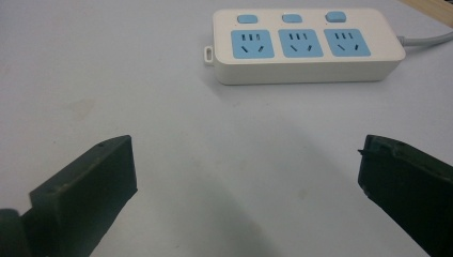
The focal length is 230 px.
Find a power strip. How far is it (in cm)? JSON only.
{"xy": [279, 45], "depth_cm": 19.8}
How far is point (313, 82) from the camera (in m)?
0.22
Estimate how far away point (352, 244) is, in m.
0.15
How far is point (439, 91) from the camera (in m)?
0.22
